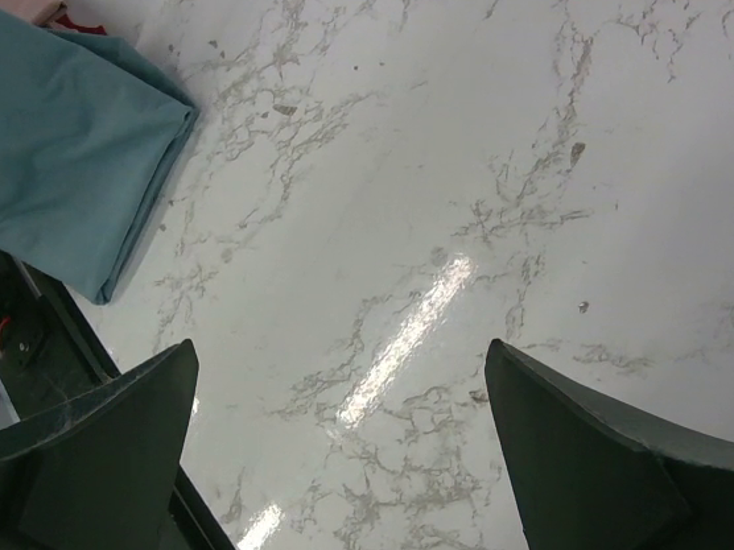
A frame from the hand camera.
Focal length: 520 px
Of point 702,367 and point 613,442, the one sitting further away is point 702,367.
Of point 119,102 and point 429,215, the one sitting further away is point 119,102.
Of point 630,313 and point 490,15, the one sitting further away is point 490,15.
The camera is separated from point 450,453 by 33cm.
